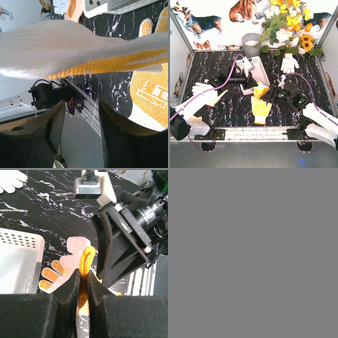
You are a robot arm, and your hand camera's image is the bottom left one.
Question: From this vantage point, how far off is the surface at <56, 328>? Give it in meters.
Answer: 0.042 meters

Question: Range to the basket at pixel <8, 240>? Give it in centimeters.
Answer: 33.9 centimeters

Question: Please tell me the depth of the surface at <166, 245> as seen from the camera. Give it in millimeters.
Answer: 520 millimeters

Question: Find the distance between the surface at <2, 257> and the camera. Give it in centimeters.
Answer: 35.5 centimeters

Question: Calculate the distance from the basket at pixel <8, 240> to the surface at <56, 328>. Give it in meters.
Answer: 0.352 meters

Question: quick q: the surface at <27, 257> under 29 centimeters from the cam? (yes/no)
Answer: no

